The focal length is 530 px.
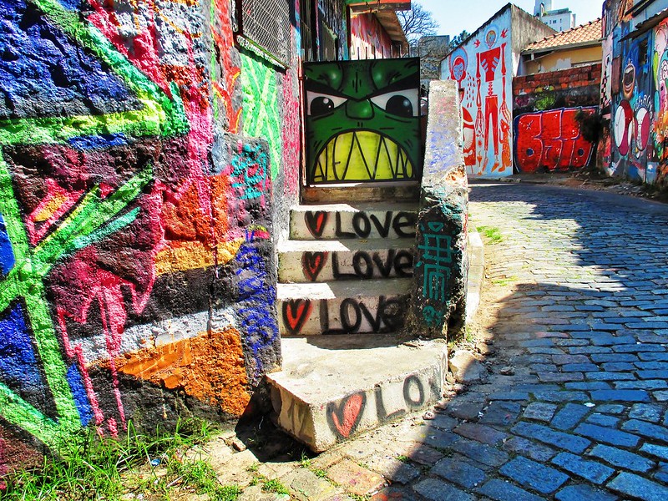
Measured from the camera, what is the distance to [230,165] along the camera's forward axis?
120 inches

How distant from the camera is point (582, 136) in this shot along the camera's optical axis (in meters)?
17.6

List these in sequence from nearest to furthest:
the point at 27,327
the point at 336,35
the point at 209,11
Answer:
1. the point at 27,327
2. the point at 209,11
3. the point at 336,35

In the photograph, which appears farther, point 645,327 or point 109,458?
point 645,327

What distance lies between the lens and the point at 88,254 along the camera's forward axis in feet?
8.28

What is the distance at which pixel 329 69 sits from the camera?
646 cm

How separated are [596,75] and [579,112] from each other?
1.20 metres

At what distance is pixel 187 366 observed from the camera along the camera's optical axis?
2938 millimetres

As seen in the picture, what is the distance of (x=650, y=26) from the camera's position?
39.1ft

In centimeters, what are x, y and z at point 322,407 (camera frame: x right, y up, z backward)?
(-6, -85, -289)

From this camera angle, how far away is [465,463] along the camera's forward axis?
2738mm

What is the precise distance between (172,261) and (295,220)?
253 centimetres

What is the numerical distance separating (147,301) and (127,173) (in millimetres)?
660

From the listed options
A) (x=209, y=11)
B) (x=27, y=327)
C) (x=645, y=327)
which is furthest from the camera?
(x=645, y=327)

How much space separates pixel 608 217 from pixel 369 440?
788cm

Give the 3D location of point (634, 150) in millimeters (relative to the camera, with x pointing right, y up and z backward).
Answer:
(7539, 2506, -13391)

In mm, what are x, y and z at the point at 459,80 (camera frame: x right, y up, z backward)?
(5425, 7335, -23016)

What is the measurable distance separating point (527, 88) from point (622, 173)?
6.47m

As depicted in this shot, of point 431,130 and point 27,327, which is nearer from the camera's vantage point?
point 27,327

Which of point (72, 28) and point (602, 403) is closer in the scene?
point (72, 28)

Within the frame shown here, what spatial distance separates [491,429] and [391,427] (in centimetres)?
58

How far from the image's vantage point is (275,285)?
332cm

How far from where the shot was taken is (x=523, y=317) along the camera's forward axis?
489 cm
